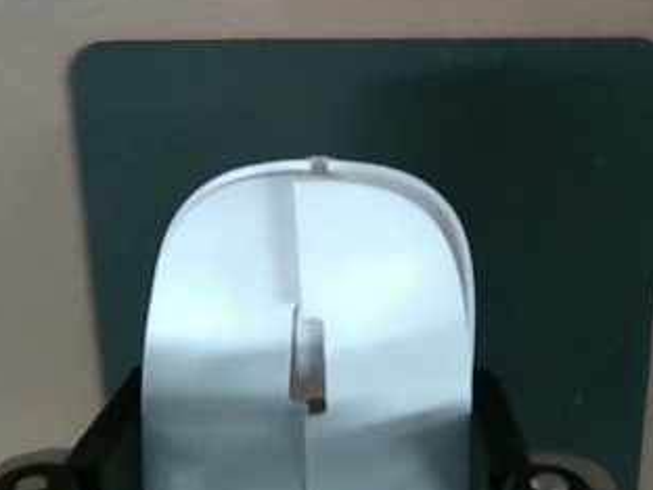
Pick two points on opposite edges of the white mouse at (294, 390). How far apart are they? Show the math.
Physical size ≈ 5.4 cm
Edges: (143, 390), (469, 390)
Size in pixels = 469 - 143 = 326 px
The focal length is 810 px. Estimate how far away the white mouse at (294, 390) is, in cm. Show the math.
Depth = focal length × physical size / size in pixels = 810 × 5.4 / 326 = 13.4 cm
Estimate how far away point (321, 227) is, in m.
0.129
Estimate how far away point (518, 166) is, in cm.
22.4
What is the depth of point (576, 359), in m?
0.238
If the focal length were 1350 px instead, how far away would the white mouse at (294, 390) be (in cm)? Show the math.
Depth = focal length × physical size / size in pixels = 1350 × 5.4 / 326 = 22.4 cm
